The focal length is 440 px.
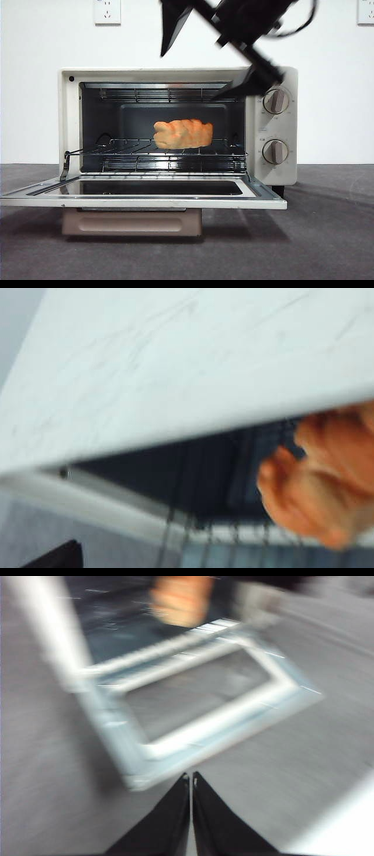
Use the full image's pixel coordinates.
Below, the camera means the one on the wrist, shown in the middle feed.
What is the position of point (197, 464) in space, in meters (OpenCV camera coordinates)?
(0.008, 0.028, 0.335)

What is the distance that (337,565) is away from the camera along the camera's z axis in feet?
0.932

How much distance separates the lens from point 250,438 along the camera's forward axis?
1.213ft

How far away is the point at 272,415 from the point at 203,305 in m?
0.055

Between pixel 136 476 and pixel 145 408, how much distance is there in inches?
6.46

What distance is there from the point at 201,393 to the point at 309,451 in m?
0.075

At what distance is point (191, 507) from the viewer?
1.067 ft

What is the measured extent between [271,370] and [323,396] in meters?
0.017

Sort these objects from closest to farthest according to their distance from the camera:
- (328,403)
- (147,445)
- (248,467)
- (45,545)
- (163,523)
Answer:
(328,403)
(147,445)
(163,523)
(248,467)
(45,545)

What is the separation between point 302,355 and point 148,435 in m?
0.055

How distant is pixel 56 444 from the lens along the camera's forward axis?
6.95 inches

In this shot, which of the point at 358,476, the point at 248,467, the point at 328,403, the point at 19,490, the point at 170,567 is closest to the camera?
the point at 328,403

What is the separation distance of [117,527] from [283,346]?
23.1cm

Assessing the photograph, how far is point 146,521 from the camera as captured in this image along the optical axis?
1.021 feet

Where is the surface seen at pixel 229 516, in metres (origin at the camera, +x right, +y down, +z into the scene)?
(0.031, 0.065, 0.321)

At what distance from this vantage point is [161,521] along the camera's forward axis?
0.317m

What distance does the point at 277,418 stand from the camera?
100 millimetres

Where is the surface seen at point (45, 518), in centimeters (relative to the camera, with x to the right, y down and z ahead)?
(-19.4, 12.6, 64.0)

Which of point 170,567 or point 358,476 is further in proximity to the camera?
point 170,567

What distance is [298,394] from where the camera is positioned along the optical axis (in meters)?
0.093

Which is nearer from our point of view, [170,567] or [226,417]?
[226,417]

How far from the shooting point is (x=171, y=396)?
0.426 ft

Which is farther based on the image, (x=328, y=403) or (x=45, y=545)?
(x=45, y=545)
